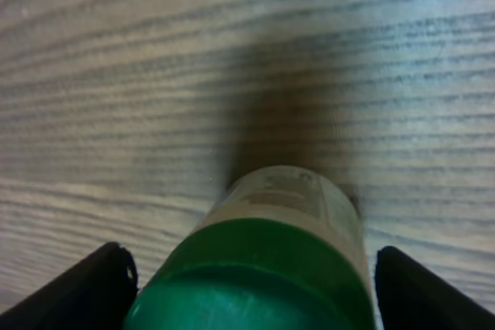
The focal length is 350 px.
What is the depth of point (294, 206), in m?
0.102
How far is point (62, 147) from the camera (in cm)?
18.2
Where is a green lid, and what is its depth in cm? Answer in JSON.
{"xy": [253, 275], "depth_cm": 7.2}
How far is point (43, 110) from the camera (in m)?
0.180
